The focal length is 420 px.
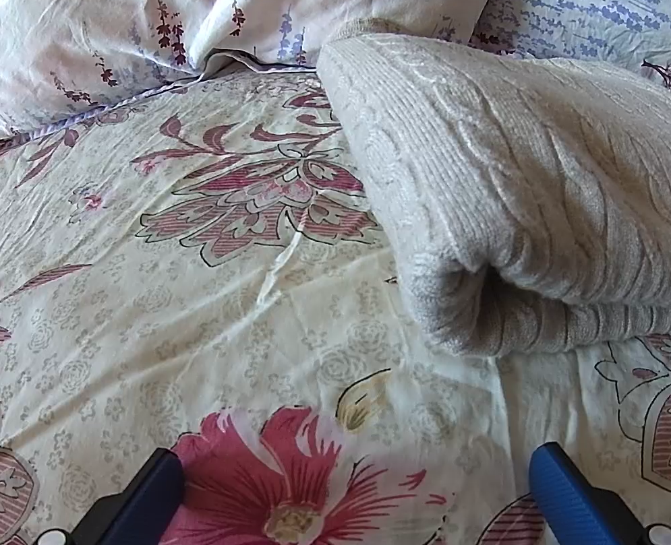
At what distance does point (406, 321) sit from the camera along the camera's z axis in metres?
0.136

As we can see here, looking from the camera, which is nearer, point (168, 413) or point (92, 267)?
point (168, 413)

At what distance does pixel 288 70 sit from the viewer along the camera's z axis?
0.983 ft

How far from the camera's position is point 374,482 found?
0.100 metres

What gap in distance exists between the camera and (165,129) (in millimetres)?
251

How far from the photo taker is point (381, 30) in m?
0.260

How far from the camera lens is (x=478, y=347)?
115 mm

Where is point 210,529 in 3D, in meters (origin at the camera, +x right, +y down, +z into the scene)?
(-0.035, 0.068, 0.092)

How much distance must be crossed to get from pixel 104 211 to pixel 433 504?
20.4 cm

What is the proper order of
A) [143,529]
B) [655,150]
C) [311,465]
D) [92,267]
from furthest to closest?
[92,267], [655,150], [311,465], [143,529]

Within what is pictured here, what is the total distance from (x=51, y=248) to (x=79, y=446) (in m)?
0.119

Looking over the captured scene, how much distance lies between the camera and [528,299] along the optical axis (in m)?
0.114

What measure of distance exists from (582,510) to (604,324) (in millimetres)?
74

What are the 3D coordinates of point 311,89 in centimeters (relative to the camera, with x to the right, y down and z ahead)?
(-1.8, -13.3, 27.9)

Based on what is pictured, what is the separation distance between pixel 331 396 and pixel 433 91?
9.7cm

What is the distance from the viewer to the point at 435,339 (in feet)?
0.360

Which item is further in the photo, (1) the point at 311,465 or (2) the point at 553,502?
(1) the point at 311,465

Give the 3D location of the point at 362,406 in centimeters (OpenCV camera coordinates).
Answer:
(0.8, 3.9, 11.6)

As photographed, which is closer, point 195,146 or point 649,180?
point 649,180

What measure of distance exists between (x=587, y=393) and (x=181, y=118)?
0.914ft

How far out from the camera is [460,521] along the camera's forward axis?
0.299ft

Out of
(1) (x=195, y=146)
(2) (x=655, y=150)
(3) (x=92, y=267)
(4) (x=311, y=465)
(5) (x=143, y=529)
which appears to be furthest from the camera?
(1) (x=195, y=146)

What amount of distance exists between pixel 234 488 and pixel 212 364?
4.2 centimetres
